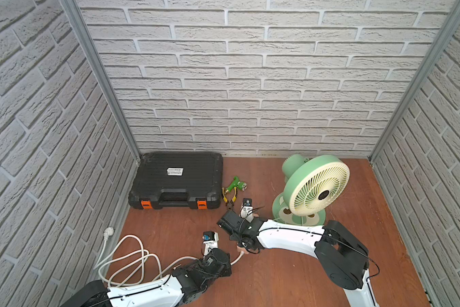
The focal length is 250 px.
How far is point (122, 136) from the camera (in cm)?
112.3
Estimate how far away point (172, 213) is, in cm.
102.4
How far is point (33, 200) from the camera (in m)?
0.64
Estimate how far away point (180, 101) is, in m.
1.04
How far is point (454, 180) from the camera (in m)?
0.78
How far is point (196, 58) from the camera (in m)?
0.90
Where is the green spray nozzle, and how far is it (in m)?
(236, 182), 1.094 m
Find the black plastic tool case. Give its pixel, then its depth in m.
(165, 179), 1.062 m
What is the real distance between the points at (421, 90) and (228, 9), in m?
0.77
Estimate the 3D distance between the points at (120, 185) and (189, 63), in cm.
61.2
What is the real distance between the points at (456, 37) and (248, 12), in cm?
66.8
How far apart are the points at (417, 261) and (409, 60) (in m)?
0.75
